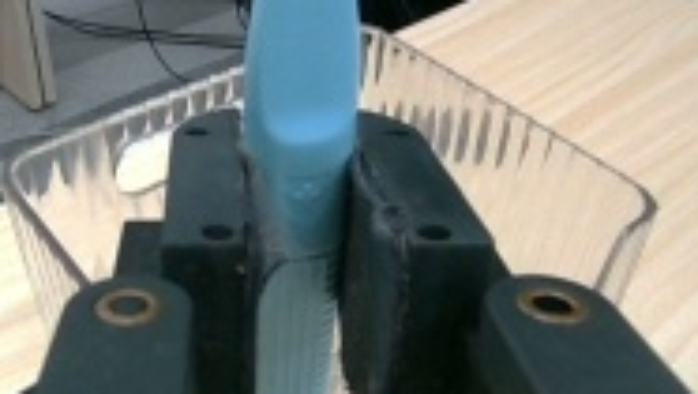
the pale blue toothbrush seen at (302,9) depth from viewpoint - 8.5 centimeters
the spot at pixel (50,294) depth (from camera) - 16.5 centimeters
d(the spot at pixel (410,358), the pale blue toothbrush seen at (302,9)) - 3.7 centimeters
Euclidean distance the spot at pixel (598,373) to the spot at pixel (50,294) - 12.7 centimeters
